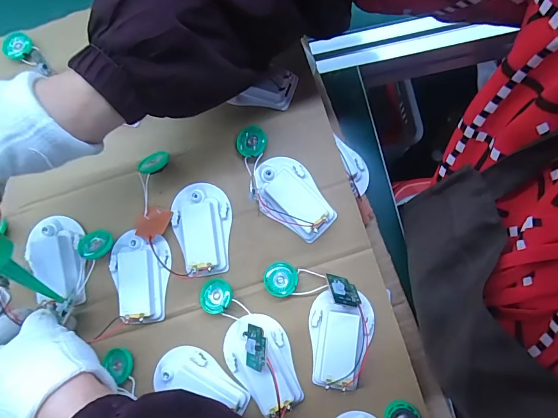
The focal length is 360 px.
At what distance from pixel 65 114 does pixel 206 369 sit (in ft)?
0.72

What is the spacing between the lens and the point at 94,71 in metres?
0.22

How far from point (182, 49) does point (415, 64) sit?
0.967ft

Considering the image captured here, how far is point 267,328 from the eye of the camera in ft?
1.02

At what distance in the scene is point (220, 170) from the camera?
338mm

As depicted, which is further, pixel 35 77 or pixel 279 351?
pixel 279 351

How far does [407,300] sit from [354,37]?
0.924ft

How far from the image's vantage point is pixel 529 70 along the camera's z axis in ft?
0.64

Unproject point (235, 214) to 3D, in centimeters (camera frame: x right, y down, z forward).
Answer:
(-3.8, 0.5, 33.0)

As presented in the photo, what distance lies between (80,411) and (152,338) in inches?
4.27

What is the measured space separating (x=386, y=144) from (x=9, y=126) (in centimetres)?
74.2

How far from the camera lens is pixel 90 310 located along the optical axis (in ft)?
1.09

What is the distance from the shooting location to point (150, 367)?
1.031 ft

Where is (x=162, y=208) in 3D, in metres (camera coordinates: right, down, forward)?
(-0.104, -0.001, 0.330)

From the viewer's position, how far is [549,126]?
0.624 ft

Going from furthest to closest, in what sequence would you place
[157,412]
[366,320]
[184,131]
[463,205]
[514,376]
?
[184,131] > [366,320] > [463,205] > [157,412] > [514,376]

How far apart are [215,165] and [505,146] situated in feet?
0.77

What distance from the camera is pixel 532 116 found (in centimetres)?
19.4

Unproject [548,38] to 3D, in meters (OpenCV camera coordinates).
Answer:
(0.139, -0.088, 0.178)

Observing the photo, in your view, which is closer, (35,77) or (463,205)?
(35,77)

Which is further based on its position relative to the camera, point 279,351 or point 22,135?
point 279,351

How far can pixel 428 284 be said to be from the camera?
27.1 centimetres

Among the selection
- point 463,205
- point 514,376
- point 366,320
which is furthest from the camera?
point 366,320
